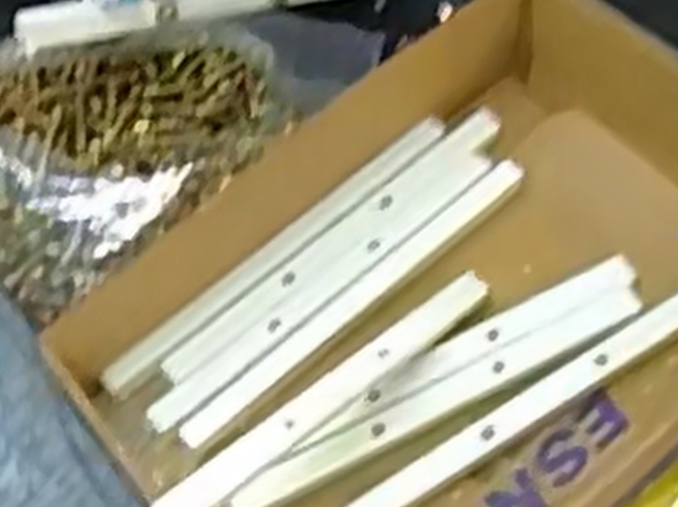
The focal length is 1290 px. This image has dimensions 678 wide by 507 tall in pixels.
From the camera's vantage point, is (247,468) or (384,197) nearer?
(247,468)

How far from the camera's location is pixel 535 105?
1.898 feet

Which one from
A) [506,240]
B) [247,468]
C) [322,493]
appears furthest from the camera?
[506,240]

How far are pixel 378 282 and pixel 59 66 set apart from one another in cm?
17.0

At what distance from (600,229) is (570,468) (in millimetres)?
102

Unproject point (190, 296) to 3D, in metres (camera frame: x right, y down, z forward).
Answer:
(-0.060, 0.018, 0.521)

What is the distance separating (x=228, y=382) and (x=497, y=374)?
4.18 inches

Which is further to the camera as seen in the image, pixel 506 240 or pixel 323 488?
pixel 506 240

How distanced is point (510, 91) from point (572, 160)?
53 millimetres

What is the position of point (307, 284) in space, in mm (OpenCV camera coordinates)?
(-13, 13, 537)

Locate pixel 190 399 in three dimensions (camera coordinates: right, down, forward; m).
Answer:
(-0.059, 0.058, 0.509)

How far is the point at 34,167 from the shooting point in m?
0.542

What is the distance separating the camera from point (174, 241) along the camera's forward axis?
1.615 feet

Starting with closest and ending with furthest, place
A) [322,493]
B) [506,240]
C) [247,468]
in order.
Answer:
[247,468] → [322,493] → [506,240]

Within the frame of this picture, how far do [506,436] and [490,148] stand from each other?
13.5 centimetres

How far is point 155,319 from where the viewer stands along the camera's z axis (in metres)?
0.514

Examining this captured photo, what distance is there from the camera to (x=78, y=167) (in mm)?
543

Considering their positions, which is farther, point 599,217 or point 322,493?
point 599,217

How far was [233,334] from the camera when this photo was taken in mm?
527

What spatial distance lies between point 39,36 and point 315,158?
0.413 ft

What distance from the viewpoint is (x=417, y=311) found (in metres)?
0.520

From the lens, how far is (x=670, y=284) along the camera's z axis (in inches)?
21.06

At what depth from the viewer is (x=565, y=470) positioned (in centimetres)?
50.7
